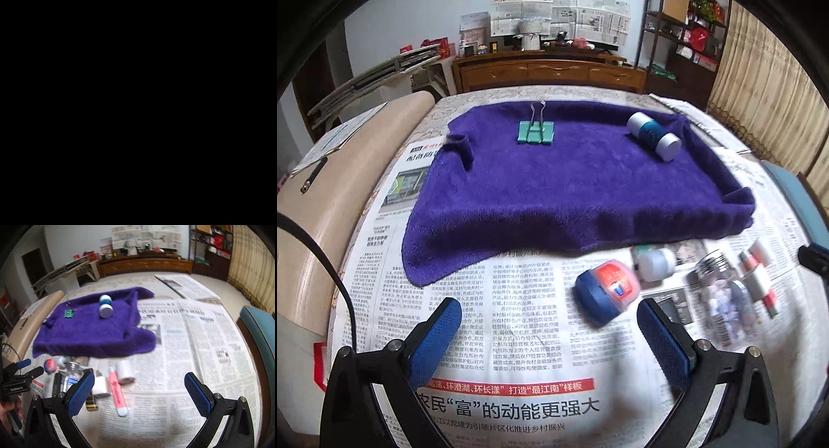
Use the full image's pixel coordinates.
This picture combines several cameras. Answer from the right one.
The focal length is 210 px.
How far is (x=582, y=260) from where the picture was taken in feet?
0.51

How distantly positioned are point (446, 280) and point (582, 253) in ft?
0.34

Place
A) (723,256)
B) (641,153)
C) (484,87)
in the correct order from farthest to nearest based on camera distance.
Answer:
(484,87), (641,153), (723,256)

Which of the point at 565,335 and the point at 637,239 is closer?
the point at 565,335

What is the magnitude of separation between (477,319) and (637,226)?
5.12 inches

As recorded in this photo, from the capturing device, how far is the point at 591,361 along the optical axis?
0.381 ft

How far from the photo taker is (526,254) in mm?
158

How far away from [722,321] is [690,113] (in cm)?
56.6

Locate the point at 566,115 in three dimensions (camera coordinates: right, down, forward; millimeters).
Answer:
(24, -176, 264)

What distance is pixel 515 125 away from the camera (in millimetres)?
256

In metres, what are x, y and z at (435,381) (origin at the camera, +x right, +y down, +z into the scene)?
(-0.076, 0.094, 0.101)

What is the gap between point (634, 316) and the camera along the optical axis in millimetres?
133

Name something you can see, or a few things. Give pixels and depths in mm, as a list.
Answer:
- green binder clip (536, 133): 231 mm
- blue-and-orange jar (606, 293): 122 mm
- purple towel (570, 186): 195 mm

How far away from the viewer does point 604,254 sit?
159mm

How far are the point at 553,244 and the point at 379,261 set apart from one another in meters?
0.16

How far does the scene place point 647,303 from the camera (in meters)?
0.10

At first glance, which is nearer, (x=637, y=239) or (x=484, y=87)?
(x=637, y=239)

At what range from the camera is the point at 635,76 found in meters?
1.50
